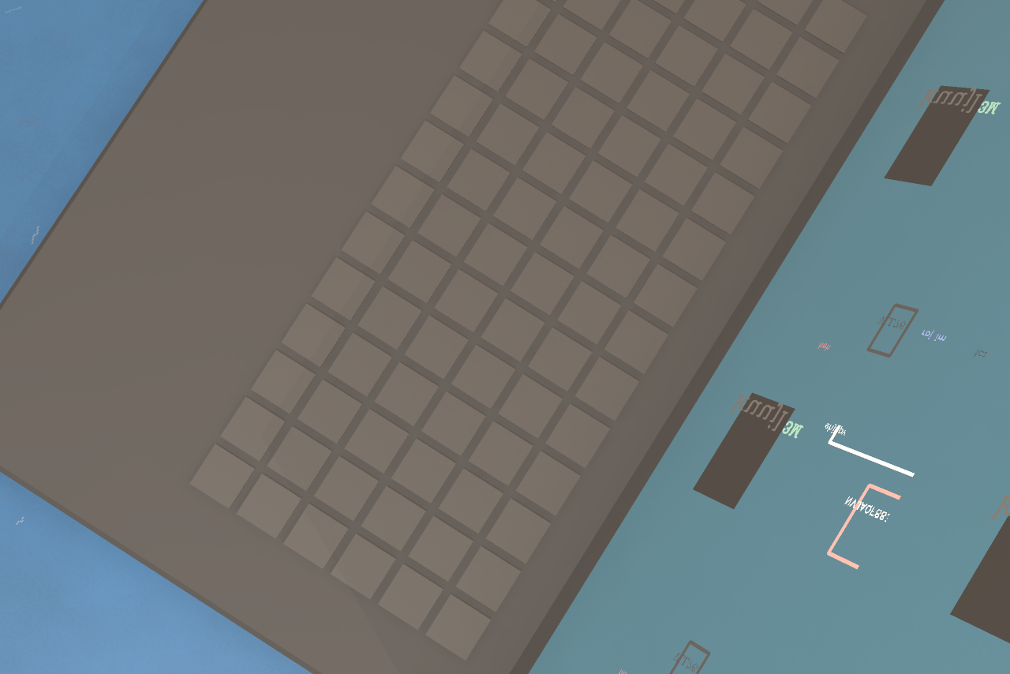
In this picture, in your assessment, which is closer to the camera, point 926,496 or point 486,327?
point 926,496

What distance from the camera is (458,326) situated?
0.577m

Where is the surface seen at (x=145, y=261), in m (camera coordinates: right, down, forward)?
(-0.124, -0.026, 0.581)

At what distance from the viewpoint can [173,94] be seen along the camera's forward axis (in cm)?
58.7

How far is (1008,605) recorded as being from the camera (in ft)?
1.396

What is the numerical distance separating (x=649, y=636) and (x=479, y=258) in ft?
0.472

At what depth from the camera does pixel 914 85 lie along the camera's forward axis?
56.9 centimetres

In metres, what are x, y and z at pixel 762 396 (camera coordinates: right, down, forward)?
(0.083, 0.019, 0.541)

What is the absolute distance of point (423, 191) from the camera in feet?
1.909

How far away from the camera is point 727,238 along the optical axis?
0.581 metres

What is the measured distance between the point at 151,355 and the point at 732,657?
225 mm

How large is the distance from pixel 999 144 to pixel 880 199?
0.146 ft

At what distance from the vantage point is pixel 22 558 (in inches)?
22.86

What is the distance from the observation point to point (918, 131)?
1.817ft

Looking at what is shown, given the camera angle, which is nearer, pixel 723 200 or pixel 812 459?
pixel 812 459

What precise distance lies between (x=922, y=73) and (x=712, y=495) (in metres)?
0.163

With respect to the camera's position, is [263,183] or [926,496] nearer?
[926,496]

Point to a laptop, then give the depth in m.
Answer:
[547, 335], 0.577 m
